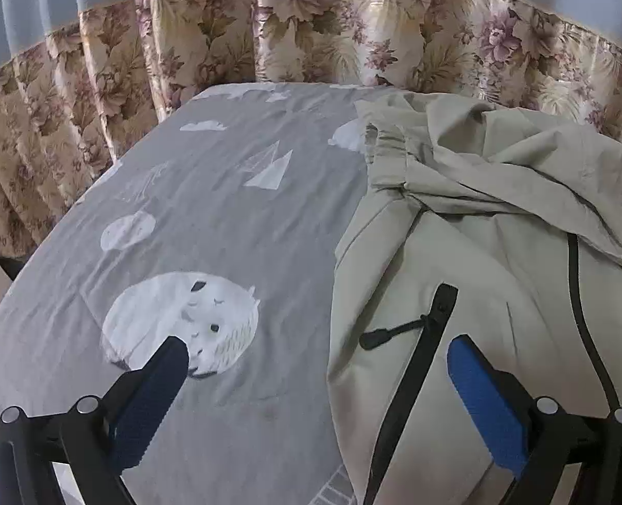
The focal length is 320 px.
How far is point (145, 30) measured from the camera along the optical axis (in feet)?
1.512

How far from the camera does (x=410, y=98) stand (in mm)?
353

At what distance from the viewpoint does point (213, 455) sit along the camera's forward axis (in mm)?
139

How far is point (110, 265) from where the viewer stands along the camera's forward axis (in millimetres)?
232

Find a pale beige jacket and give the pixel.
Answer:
(495,250)

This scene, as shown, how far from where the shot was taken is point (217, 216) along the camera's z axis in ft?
0.894

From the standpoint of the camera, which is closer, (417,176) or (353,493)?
(353,493)

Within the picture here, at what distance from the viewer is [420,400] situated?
13.6 centimetres

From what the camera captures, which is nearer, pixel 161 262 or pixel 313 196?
pixel 161 262

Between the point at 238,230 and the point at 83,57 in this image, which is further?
the point at 83,57

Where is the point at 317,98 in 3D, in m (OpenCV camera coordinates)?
(0.011, -0.251, 0.476)

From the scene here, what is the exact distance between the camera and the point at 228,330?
194 mm

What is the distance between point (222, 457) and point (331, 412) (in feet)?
0.212

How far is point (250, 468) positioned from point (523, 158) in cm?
31.7

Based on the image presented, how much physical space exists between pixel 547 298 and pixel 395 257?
135mm

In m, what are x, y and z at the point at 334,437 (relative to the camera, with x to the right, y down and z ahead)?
(0.012, 0.098, 0.148)

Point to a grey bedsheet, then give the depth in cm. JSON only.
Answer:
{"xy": [222, 209], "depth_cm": 27.9}

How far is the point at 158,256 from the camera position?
24.0 cm

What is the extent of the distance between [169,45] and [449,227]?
0.571 metres
